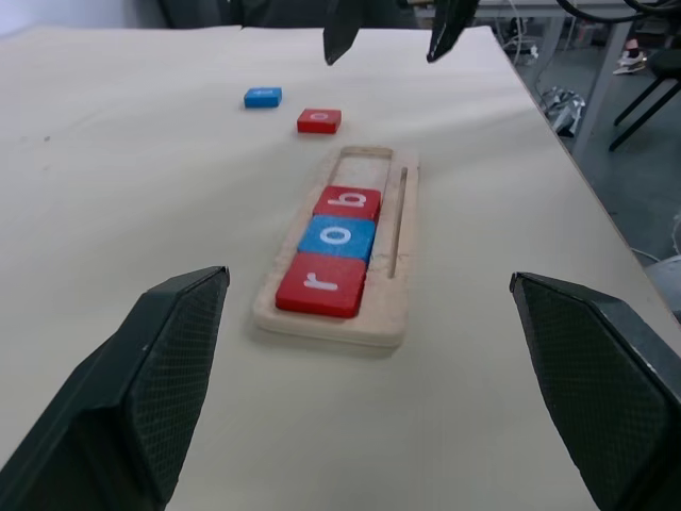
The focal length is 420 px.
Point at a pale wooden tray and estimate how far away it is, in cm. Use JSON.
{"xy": [379, 325], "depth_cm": 14.4}
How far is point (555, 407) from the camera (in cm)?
8.2
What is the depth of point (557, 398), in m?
0.082
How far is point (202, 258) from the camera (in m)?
0.203
